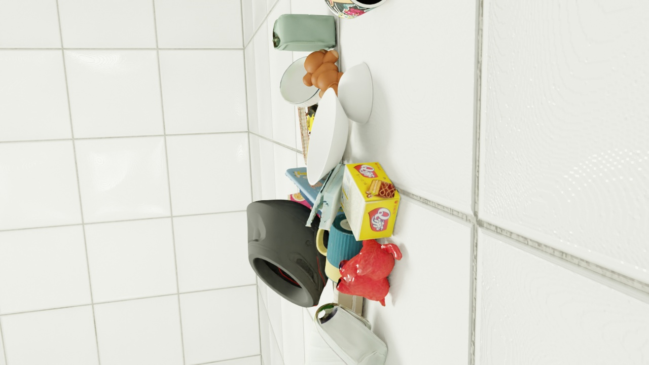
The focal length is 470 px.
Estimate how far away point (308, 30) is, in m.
0.949
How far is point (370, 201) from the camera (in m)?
0.724
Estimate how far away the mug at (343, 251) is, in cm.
84.5
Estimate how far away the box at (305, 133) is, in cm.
117.4
